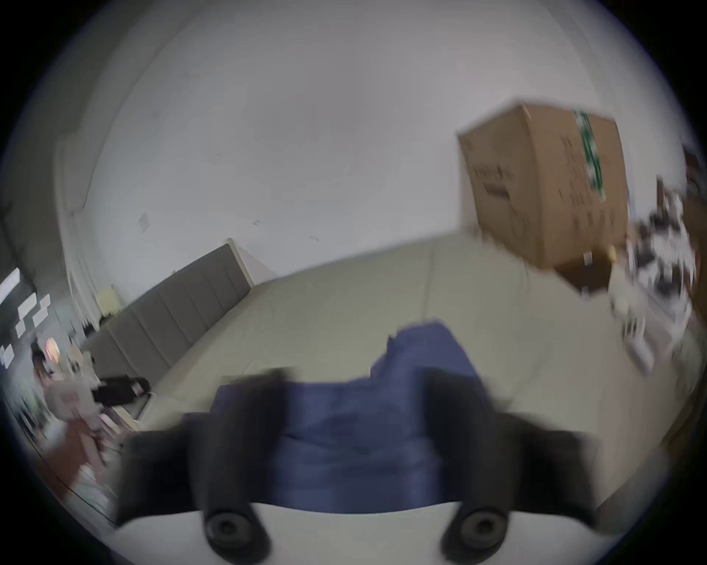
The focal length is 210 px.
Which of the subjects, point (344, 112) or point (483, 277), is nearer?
point (483, 277)

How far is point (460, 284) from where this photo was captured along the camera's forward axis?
23.06 inches

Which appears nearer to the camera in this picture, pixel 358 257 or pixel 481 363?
pixel 481 363

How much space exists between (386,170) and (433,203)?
300 mm

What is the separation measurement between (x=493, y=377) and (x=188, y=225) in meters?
1.962

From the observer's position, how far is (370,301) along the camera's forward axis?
688 millimetres

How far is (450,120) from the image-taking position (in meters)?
0.771

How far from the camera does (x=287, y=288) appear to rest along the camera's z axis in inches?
43.75

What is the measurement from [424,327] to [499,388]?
0.758 ft

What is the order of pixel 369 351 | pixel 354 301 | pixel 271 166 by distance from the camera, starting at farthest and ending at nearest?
1. pixel 271 166
2. pixel 354 301
3. pixel 369 351

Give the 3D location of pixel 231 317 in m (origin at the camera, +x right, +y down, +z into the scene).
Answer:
(-0.675, 0.191, 1.024)

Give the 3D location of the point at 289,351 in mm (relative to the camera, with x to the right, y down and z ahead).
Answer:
(-192, 205, 585)

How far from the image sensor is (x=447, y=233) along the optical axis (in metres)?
1.023

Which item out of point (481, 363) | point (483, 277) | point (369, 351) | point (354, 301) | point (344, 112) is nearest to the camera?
point (481, 363)

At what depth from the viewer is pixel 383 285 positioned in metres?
0.755

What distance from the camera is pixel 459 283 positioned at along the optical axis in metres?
0.596

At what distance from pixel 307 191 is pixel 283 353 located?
87.3 cm

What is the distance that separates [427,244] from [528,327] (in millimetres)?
694

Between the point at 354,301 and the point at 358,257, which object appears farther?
the point at 358,257

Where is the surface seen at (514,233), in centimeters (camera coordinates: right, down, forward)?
(60.5, -18.7, 61.9)

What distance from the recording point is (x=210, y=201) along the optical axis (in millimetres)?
1175

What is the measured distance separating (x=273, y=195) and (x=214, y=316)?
780mm

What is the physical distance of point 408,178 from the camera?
96.5cm
